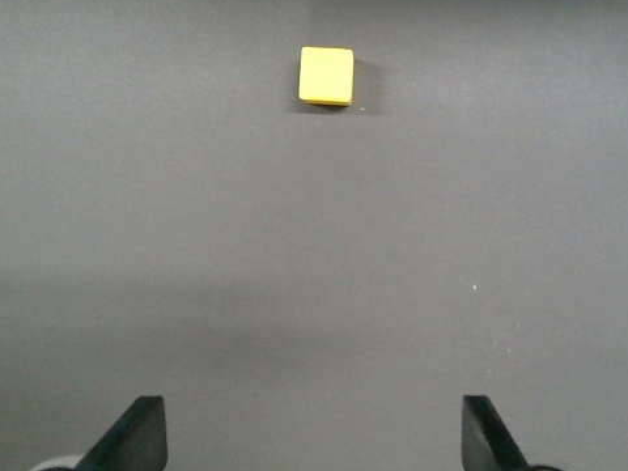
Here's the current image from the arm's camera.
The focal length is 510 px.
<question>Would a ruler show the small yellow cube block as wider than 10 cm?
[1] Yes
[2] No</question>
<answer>2</answer>
